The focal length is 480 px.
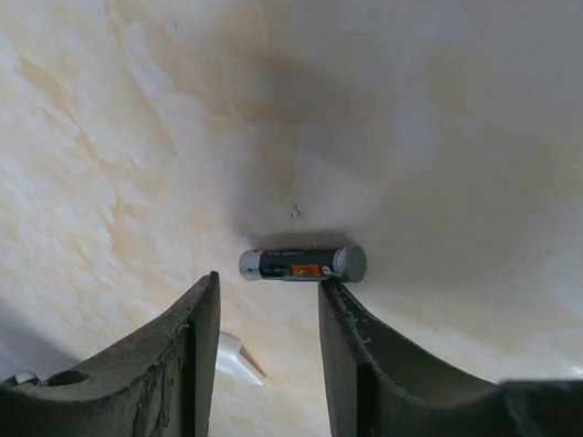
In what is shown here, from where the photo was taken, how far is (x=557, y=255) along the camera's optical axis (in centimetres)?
10.1

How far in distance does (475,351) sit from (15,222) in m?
0.237

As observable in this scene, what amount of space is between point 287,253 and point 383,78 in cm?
6.6

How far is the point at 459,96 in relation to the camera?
3.42 inches

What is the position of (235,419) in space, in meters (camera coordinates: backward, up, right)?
(-0.316, -0.135, -0.038)

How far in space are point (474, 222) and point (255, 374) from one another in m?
0.159

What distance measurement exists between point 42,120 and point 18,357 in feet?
1.968

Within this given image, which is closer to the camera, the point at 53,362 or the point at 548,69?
the point at 548,69

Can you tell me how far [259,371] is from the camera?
23.2 centimetres

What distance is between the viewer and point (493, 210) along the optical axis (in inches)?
3.97

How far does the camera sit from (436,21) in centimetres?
8.0

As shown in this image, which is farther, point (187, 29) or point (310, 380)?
point (310, 380)

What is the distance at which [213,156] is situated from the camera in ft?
0.434

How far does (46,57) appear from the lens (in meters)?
0.138

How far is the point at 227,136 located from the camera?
0.408ft

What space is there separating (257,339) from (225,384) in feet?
0.270

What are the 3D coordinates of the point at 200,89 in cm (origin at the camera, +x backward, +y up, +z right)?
(-11.7, 3.2, -2.3)

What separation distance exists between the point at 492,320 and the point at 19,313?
1.389 ft

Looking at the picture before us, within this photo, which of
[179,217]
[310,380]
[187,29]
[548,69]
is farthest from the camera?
[310,380]

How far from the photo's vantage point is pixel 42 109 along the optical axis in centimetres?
15.9

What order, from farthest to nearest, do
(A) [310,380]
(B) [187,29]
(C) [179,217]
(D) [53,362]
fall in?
(D) [53,362]
(A) [310,380]
(C) [179,217]
(B) [187,29]

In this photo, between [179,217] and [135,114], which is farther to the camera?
[179,217]

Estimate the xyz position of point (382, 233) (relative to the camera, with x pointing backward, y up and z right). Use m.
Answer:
(-0.122, -0.004, 0.023)
